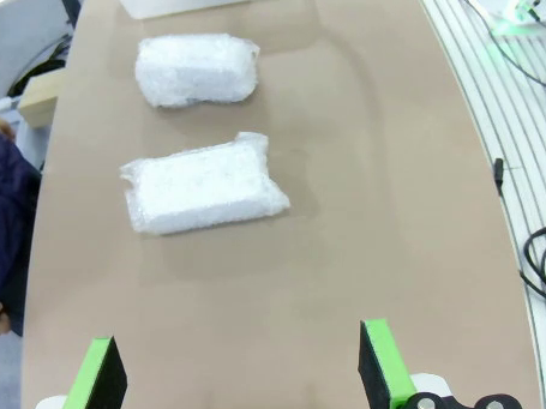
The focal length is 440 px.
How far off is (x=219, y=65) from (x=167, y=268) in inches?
9.86

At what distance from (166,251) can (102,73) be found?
32.9 cm

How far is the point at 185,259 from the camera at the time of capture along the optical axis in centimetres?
48.9

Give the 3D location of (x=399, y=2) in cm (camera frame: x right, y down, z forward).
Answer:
(20.9, -32.7, 64.0)

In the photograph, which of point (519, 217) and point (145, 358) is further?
point (519, 217)

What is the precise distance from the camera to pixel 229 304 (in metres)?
0.463

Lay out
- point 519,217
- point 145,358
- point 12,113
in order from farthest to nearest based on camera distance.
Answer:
point 12,113
point 519,217
point 145,358

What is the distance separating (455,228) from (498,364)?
16.2 cm

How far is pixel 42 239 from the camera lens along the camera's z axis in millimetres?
516

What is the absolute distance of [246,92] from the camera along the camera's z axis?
0.551 meters

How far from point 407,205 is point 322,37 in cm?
28.9

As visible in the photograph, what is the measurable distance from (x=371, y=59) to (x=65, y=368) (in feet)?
1.872

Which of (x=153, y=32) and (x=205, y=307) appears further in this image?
(x=153, y=32)

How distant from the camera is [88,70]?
2.098 ft

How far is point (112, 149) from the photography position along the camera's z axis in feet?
1.855

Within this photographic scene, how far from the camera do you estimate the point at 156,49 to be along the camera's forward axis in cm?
52.6

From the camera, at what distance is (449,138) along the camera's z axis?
1.725 ft

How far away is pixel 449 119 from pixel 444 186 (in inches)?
3.97

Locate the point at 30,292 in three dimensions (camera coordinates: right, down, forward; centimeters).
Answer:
(-30.5, 11.0, 48.5)

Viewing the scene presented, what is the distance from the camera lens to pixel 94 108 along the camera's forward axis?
601 millimetres

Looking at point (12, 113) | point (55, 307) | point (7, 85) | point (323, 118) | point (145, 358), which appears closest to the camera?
point (145, 358)

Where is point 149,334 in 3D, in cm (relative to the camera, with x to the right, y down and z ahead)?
(-13.5, 14.3, 45.4)

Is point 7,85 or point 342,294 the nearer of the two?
point 342,294
